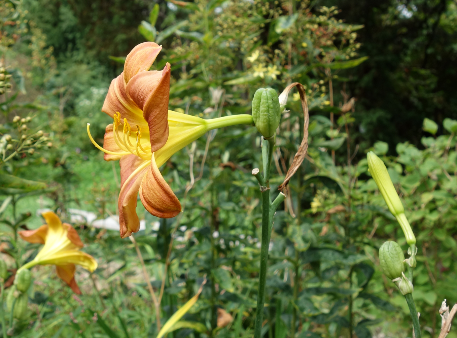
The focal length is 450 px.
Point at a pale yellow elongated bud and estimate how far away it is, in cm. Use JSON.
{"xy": [389, 194], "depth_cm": 23.4}
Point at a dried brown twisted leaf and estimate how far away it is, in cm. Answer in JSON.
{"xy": [305, 131], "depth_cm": 23.5}
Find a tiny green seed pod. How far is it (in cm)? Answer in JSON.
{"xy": [266, 111], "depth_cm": 21.1}
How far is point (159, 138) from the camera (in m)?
0.219
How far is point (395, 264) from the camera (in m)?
0.216
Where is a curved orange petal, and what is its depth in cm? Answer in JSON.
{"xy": [153, 102], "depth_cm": 21.2}
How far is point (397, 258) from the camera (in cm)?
21.6
